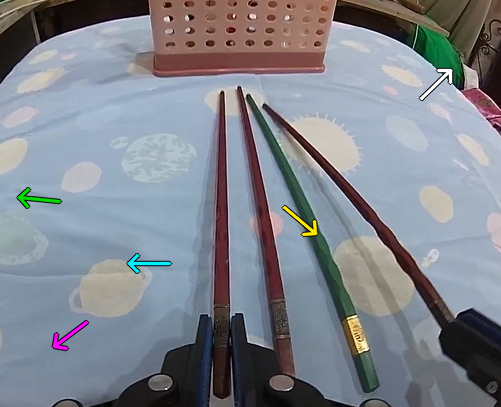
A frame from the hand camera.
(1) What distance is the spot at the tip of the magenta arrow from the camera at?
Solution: roughly 4.6 in
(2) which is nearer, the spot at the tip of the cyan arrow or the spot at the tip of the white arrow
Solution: the spot at the tip of the cyan arrow
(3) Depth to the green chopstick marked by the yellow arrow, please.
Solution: roughly 6.8 in
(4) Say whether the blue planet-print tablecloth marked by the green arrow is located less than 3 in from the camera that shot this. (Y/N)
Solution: N
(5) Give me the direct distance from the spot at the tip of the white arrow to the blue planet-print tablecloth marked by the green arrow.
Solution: roughly 48.1 in
